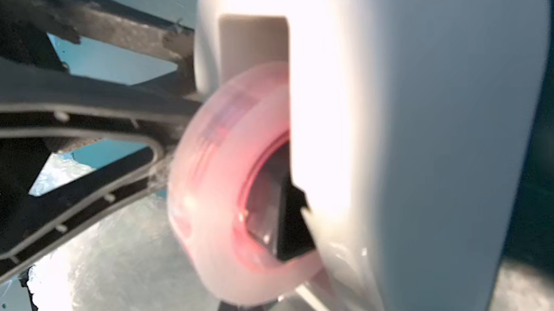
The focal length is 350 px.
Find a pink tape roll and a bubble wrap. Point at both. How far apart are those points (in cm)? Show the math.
Pink tape roll: at (240, 126), depth ≈ 6.1 cm
Bubble wrap: at (124, 303), depth ≈ 17.3 cm
Gap across the image ≈ 9.8 cm
Depth gap = 17.3 − 6.1 = 11.2 cm
Straight-line distance = √(gap across the image² + depth gap²) = √(9.8² + 11.2²) = 14.9 cm
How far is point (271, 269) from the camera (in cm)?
7.1
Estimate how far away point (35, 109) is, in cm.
7.0
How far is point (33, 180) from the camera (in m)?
0.111
